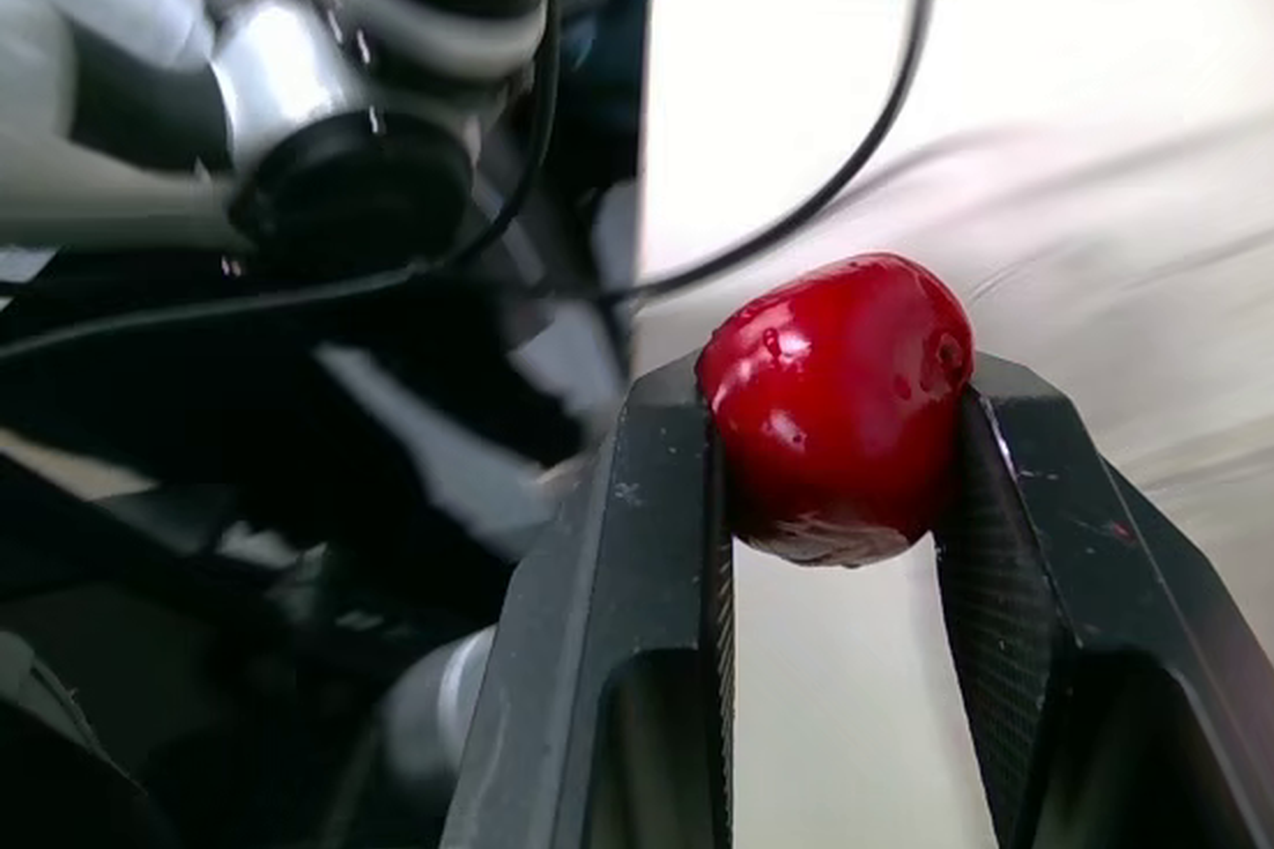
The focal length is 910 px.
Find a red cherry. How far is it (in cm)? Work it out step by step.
Pixel: (835, 380)
Edge pixels: (815, 271), (880, 558)
Span in the image = √((880 − 815)² + (558 − 271)²) = 294 px
True span ≈ 2.6 cm
Depth = focal length × true span ÷ span in the image = 910 × 2.6 ÷ 294 = 8.0 cm
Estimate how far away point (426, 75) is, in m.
0.255
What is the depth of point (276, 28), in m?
0.243
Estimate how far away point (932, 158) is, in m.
0.321
